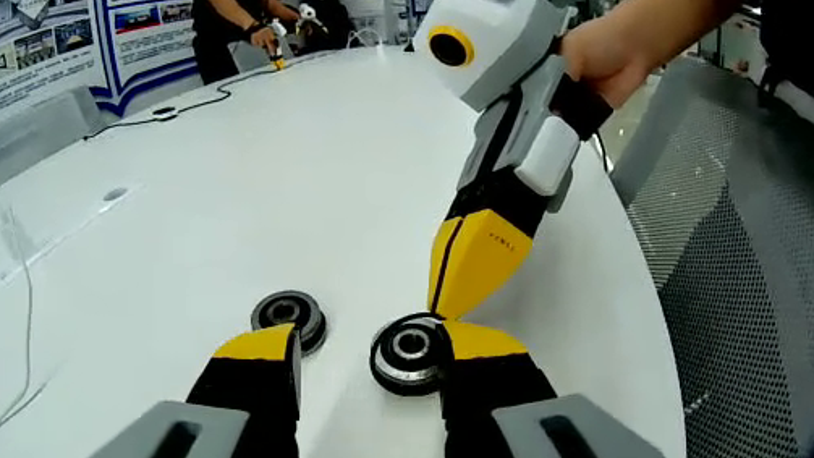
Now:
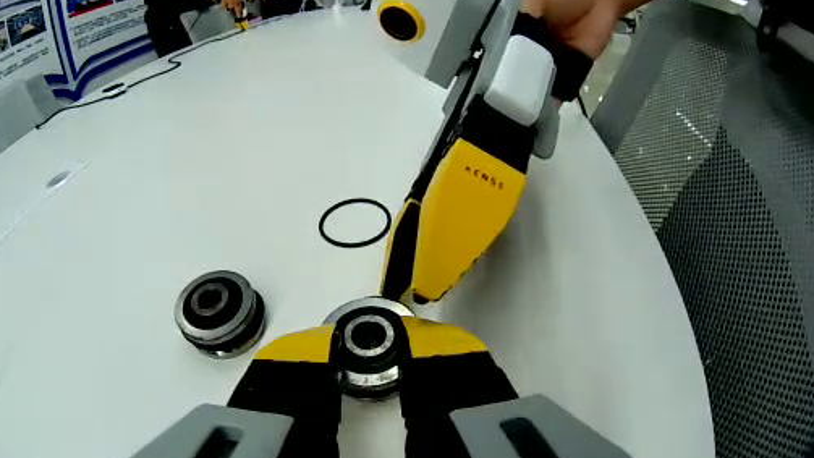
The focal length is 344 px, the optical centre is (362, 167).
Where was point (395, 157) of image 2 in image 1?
[437, 201]
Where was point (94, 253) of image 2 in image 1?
[159, 265]
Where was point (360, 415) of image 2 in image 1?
[401, 406]
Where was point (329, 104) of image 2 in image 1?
[377, 148]
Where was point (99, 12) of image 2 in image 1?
[146, 31]
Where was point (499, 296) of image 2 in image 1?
[518, 321]
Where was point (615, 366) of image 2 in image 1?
[610, 381]
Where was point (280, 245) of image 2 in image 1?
[338, 271]
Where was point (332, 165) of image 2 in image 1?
[382, 205]
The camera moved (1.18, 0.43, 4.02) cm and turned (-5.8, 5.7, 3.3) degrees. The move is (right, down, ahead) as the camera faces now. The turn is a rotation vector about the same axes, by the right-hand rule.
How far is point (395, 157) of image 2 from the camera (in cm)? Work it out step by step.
In image 1: (437, 201)
Lens distortion: small
Corrected for the turn = (437, 201) rotated by (5.8, -5.7, -3.3) degrees = (402, 162)
Disparity in x = 402 - 395 = 7 px, too small to triangulate
Depth ~ 26.8 cm
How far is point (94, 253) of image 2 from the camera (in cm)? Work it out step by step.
In image 1: (159, 265)
Lens distortion: too large to triangulate
Depth ~ 19.7 cm
